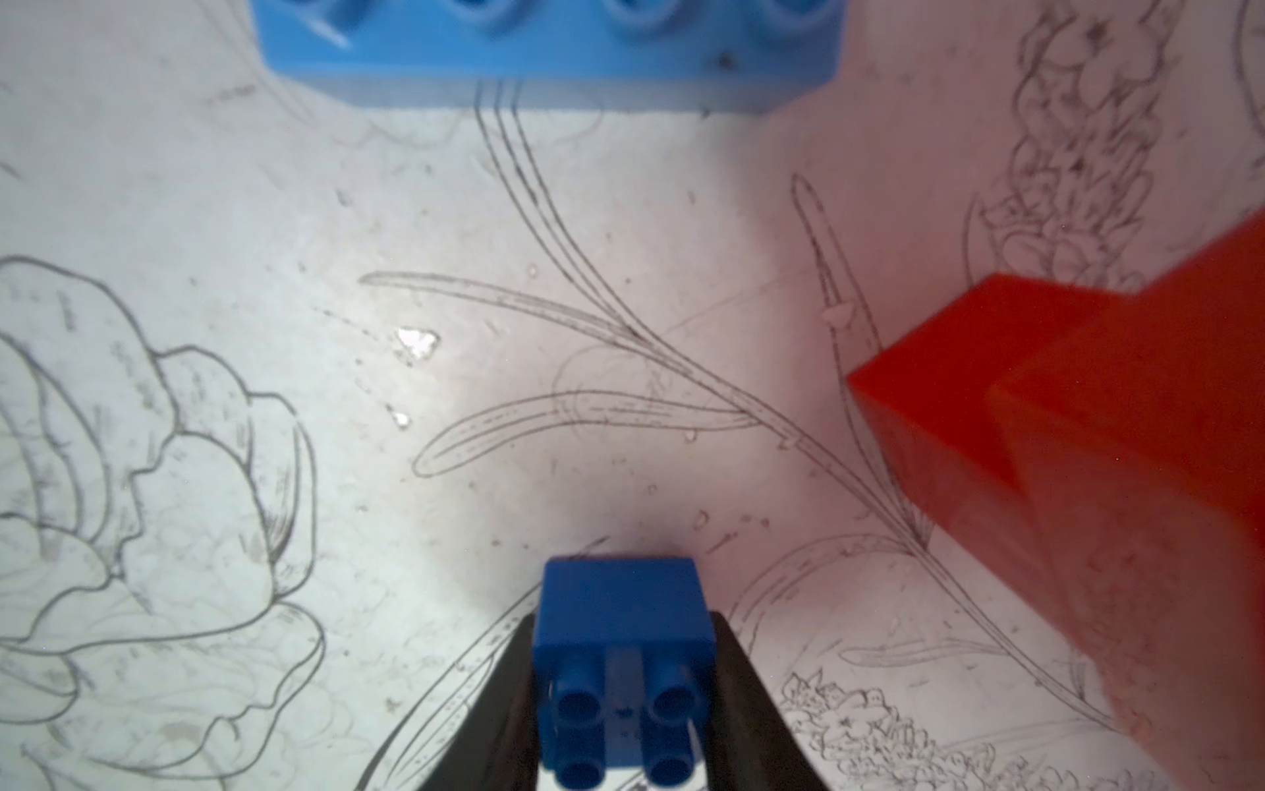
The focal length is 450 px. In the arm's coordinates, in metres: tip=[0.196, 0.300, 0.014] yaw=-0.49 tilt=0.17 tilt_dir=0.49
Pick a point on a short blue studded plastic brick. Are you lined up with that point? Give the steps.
Short blue studded plastic brick: at (622, 610)
Where the gripper would land: (624, 641)
Offset right in the image ≈ -0.001 m
Offset up in the image ≈ 0.015 m
Image right, in the arm's axes = (cos(yaw), sin(yaw)) = (cos(-0.49), sin(-0.49)) = (0.882, -0.471)
Image up, in the arm's axes = (-sin(yaw), cos(yaw)) = (0.471, 0.882)
Move = offset right × image right + offset up × image up = -0.001 × (0.882, -0.471) + 0.015 × (0.471, 0.882) = (0.006, 0.014) m
New position = tip + move = (0.196, 0.300) + (0.006, 0.014) = (0.202, 0.314) m
Distance to move = √(0.006² + 0.014²) = 0.015 m
Lined up (within 0.02 m)? 0.015 < 0.02, so yes
